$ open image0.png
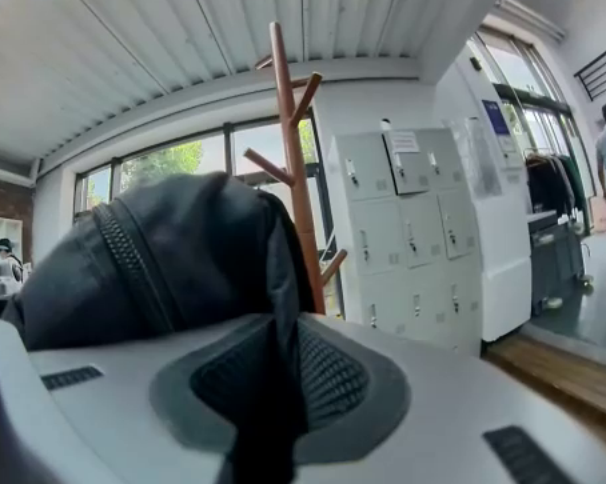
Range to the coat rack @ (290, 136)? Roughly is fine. 0.3 m
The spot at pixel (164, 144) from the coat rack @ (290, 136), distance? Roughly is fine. 2.4 m
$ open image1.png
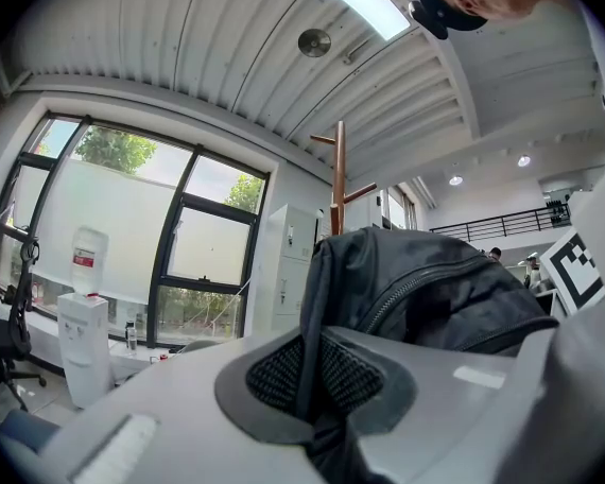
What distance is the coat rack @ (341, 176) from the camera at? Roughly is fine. 0.4 m
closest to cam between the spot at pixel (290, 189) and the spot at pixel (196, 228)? the spot at pixel (196, 228)
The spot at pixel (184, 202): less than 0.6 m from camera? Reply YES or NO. NO
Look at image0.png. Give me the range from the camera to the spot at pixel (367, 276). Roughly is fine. 1.2 m
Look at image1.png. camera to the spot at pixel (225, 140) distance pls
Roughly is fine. 1.5 m
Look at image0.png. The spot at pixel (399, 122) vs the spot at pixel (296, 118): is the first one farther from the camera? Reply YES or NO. YES
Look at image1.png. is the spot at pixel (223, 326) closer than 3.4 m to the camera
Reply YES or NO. YES
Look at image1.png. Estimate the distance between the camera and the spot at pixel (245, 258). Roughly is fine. 1.8 m
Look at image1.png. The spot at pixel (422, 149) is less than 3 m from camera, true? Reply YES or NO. YES
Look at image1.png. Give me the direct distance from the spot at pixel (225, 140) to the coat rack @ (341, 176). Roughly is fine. 1.8 m
